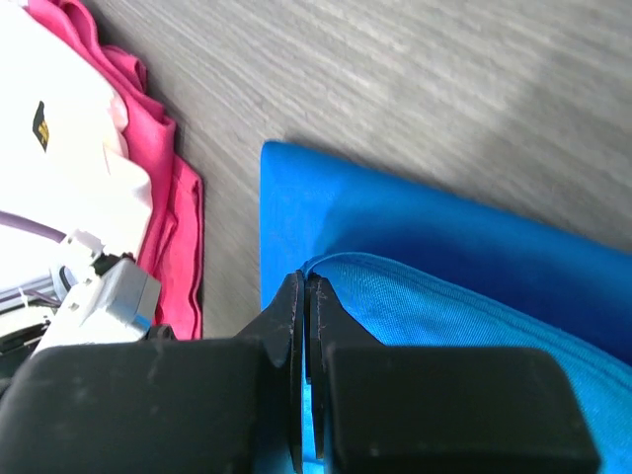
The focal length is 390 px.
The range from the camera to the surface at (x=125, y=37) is 0.269 meters.
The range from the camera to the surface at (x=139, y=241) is 0.288 meters.
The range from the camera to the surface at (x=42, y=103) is 0.298 meters.
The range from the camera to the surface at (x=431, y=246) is 0.144 meters.
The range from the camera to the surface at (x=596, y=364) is 0.117 meters.
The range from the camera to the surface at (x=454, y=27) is 0.124 meters.
